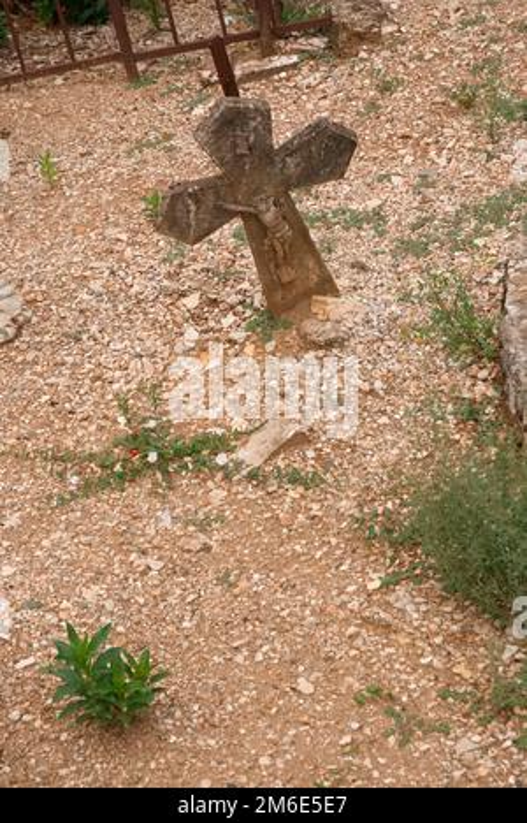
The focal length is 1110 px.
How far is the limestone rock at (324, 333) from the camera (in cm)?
519.1
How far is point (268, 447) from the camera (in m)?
4.750
